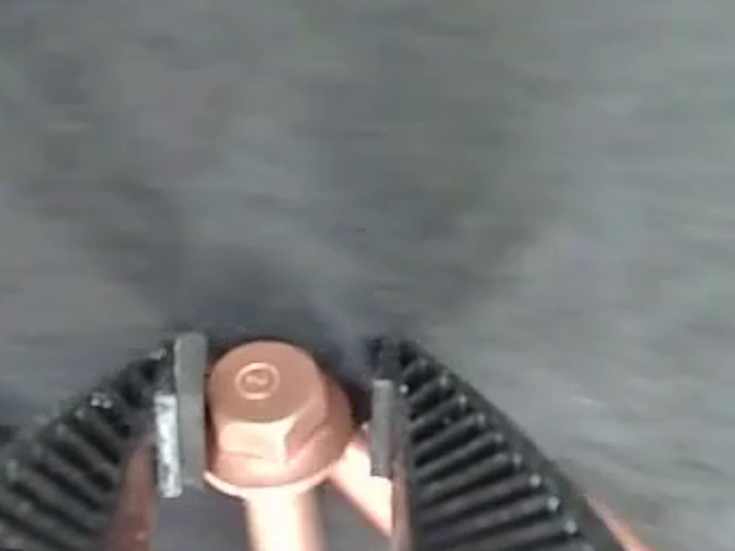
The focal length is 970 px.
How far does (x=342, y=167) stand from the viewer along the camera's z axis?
0.398ft

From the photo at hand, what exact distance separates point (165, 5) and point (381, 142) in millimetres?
30

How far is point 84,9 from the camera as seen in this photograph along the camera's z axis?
0.367 ft

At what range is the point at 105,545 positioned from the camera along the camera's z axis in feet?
0.302

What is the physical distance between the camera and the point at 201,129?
0.394ft

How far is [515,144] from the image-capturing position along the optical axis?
0.384ft

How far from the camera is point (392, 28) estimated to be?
11.0 cm

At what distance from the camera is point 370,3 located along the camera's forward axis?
0.355ft

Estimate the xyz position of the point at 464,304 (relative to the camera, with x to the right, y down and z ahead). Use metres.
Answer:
(0.013, 0.004, 0.131)

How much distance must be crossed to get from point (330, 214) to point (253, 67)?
0.022 m

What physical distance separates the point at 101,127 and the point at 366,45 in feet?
0.118

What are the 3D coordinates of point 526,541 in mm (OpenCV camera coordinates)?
(14, 24, 92)

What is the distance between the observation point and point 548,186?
12.0 centimetres

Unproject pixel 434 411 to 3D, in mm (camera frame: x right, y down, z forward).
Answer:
(7, 15, 110)

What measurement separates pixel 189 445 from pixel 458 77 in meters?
0.054

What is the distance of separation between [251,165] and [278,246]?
0.013 m

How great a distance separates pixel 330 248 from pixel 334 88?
0.023 m

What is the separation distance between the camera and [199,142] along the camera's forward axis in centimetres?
12.1
